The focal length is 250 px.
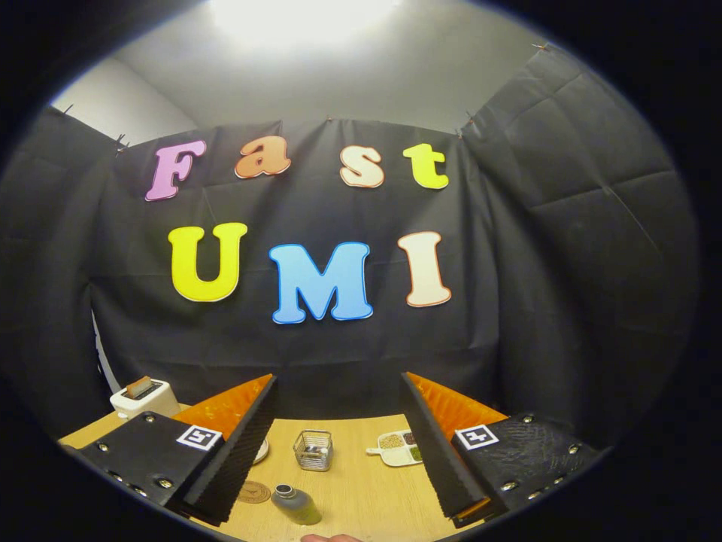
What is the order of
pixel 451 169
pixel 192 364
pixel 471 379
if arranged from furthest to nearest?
pixel 451 169
pixel 471 379
pixel 192 364

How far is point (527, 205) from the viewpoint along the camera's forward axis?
65.7 cm

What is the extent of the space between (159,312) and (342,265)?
2.332 ft

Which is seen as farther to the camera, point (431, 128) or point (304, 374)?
point (431, 128)

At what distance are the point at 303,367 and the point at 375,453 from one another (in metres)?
0.395

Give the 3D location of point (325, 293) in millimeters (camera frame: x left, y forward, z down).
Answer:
(111, 759, 82)

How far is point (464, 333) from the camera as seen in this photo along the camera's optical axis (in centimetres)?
79.6

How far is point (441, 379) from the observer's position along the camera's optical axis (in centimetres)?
76.4

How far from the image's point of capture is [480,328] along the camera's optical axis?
31.28 inches

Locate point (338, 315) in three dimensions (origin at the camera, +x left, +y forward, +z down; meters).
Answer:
(0.069, 0.757, 0.160)

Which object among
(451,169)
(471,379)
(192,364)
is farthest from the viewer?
(451,169)

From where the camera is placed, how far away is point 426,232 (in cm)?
83.3

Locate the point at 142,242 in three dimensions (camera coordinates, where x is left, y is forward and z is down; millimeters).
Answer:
(856, 683, -143)

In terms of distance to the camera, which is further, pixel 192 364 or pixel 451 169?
pixel 451 169

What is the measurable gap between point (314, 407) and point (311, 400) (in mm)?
37

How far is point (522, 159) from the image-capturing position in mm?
633

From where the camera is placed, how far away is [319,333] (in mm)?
745

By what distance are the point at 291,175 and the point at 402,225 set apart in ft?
1.470

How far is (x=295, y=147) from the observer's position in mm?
822

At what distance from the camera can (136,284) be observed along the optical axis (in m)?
0.658

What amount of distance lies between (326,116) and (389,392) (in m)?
1.368

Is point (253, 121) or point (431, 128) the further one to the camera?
point (431, 128)

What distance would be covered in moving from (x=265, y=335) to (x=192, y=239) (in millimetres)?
468
